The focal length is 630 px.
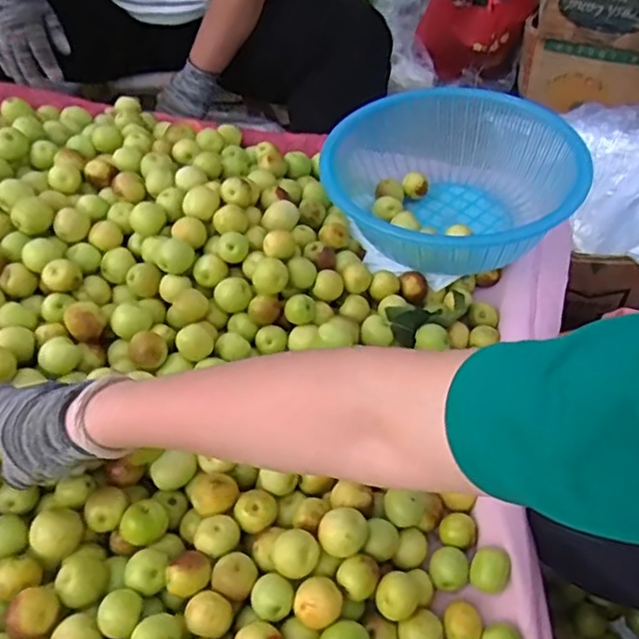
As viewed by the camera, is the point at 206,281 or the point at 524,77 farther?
the point at 524,77

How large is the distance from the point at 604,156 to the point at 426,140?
21.55 inches

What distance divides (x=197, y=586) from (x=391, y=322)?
28.5cm

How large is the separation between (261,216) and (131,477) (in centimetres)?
29.0

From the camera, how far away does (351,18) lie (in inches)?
37.03

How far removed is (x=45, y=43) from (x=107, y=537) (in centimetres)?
74.2

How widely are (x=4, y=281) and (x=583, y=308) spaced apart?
85.2cm

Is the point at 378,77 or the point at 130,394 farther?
the point at 378,77

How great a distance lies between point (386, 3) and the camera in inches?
68.94

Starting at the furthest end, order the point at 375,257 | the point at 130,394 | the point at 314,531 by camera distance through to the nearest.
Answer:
the point at 375,257
the point at 314,531
the point at 130,394

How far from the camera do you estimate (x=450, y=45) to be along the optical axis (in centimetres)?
167.3

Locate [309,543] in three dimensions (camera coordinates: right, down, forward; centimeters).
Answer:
(-0.6, 16.4, 47.2)

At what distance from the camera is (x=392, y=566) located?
50.1 centimetres

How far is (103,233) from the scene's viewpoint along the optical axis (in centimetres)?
65.7

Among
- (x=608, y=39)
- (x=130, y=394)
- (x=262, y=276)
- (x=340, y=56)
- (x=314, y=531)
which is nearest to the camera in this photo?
(x=130, y=394)

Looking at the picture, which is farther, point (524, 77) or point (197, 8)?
point (524, 77)

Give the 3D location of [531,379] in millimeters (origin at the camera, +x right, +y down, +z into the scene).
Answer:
(88, 25, 253)

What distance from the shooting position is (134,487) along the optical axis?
56.1cm

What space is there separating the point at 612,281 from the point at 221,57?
2.457ft

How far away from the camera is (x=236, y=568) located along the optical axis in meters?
0.481

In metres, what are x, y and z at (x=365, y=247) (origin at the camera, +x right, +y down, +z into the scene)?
(0.053, -0.081, 0.707)

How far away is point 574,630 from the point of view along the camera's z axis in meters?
0.638

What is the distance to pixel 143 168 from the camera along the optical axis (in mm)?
709
